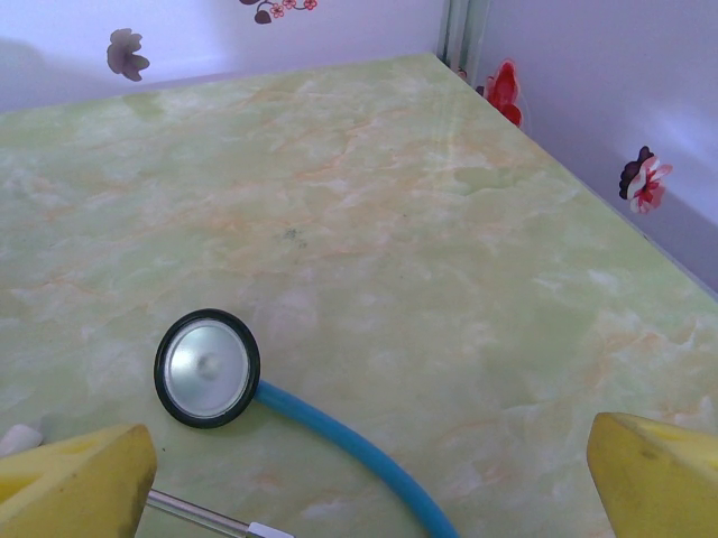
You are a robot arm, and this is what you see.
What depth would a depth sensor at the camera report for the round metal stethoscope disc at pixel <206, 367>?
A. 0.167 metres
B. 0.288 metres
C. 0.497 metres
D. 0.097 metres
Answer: A. 0.167 metres
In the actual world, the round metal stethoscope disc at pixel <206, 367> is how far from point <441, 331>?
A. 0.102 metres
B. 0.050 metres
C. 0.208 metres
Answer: A. 0.102 metres
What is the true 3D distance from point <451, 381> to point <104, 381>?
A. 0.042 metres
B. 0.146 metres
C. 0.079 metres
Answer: B. 0.146 metres
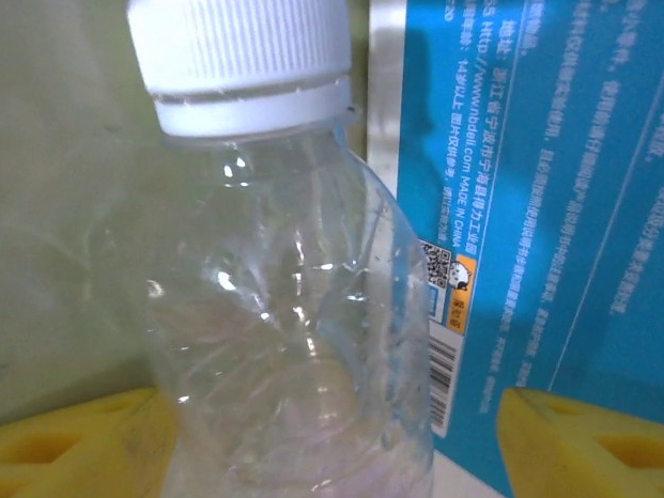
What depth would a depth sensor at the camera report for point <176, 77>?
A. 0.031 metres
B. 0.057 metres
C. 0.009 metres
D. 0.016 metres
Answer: B. 0.057 metres
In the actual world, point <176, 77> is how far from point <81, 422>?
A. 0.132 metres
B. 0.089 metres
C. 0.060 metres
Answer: C. 0.060 metres
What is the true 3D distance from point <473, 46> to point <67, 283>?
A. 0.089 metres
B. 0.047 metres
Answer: A. 0.089 metres
